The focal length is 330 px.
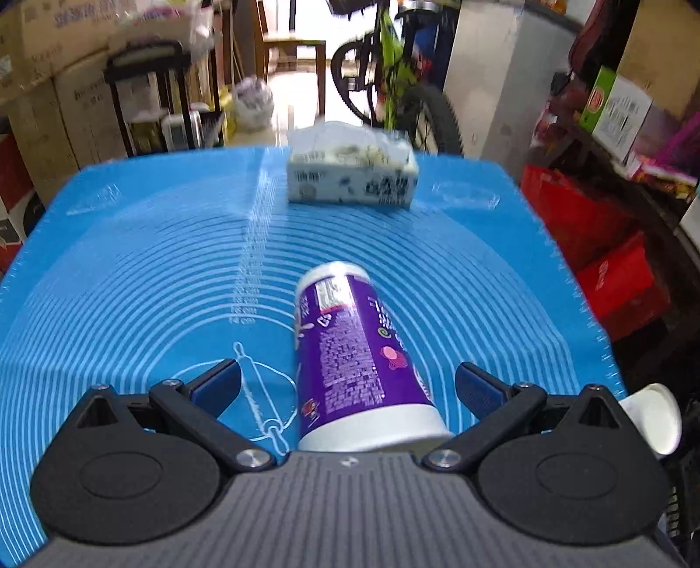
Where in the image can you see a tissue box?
(350, 175)

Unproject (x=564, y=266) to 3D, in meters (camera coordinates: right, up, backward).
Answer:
(0.245, 0.023, -0.318)

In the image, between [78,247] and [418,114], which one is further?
[418,114]

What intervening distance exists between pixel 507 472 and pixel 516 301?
0.852 feet

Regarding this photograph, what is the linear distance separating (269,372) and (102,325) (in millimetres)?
161

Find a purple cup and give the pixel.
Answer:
[355, 354]

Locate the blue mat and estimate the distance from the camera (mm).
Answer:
(131, 271), 261 mm

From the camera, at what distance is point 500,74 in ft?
3.139

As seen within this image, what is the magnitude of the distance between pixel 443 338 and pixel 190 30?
705 millimetres

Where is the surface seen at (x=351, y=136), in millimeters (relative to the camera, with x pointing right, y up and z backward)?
(0, 155, -314)

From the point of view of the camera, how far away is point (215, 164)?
38.3cm

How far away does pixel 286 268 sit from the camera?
27.9cm

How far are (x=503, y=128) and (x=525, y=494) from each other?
1.376m

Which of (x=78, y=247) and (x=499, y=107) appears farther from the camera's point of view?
(x=499, y=107)

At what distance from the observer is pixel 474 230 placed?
0.338 meters

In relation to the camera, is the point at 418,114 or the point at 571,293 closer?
the point at 571,293

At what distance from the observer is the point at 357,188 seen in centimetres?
33.9

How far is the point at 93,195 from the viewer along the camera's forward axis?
33.3cm

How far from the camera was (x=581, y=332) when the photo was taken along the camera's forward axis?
0.853ft

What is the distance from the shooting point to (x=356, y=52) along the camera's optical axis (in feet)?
3.826
